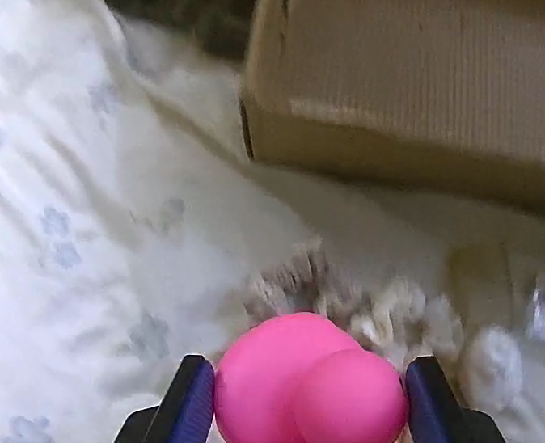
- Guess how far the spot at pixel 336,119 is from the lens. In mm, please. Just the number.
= 165
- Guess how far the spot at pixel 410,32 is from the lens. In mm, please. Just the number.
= 275
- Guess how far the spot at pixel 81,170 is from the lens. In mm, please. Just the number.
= 244
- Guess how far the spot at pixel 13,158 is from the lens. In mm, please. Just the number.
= 246
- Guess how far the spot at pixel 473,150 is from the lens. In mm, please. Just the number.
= 166
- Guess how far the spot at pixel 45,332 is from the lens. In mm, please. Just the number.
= 214
